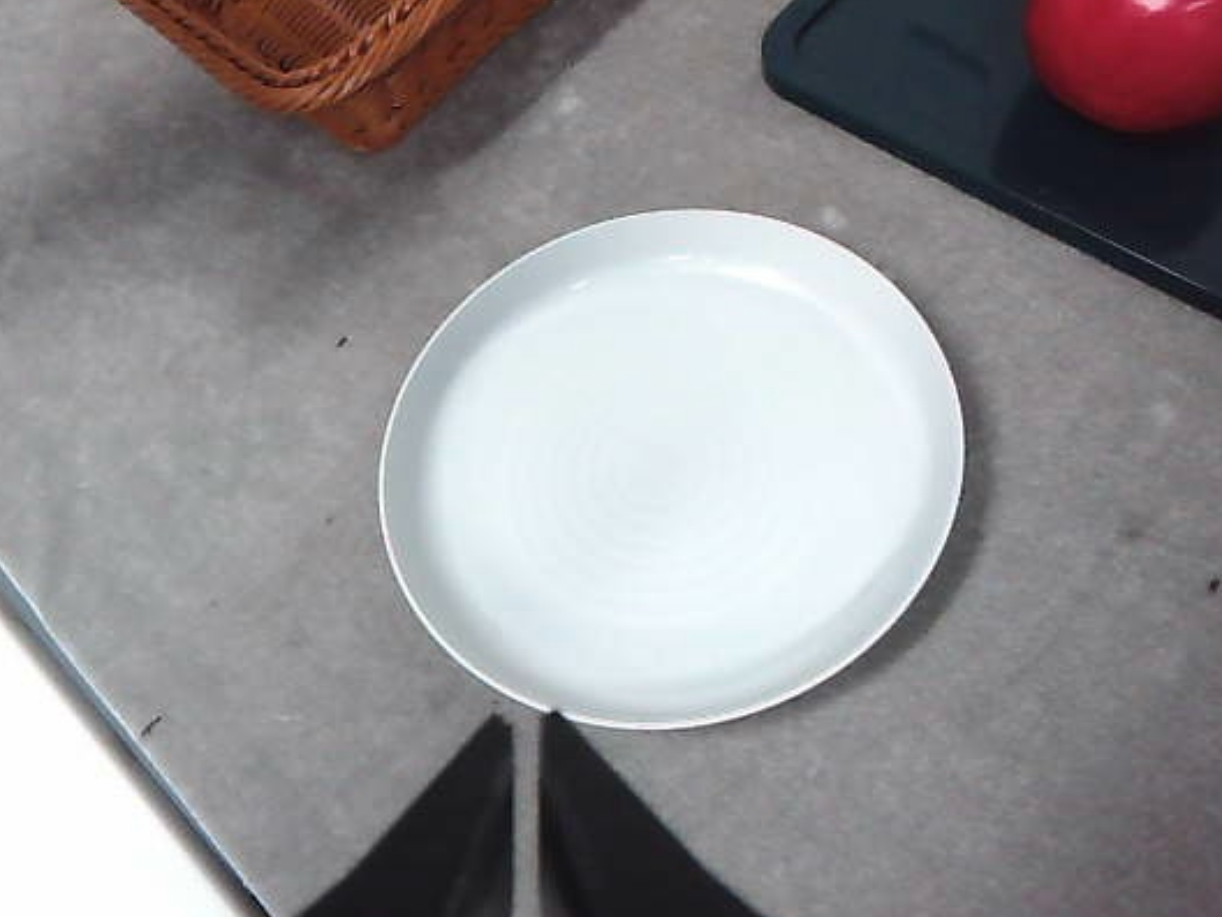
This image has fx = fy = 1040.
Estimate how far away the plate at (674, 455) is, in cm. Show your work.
Actual size ≈ 18.5 cm
Edge pixels: (380, 470), (961, 470)
Size in the image = 961 - 380 = 581 px
Distance = focal length × actual size / size in the image = 1040 × 18.5 / 581 = 33.1 cm
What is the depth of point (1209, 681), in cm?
28.2
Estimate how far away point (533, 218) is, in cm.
41.2
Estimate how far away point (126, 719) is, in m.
0.364
